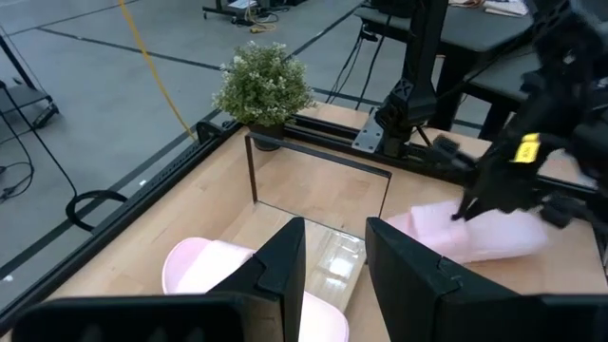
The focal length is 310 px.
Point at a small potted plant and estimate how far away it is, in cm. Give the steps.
Pixel: (264, 94)
Opposite edges: (236, 118), (292, 58)
Size in pixels = √((292 - 236)² + (118 - 58)²) = 82 px
Physical size ≈ 15.6 cm
Distance = focal length · physical size / size in pixels = 310 · 15.6 / 82 = 59.0 cm
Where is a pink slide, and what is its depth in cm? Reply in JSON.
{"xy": [203, 260], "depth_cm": 37.0}
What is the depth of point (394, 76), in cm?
296.5
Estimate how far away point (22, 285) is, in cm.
135.5
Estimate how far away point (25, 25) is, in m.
3.957
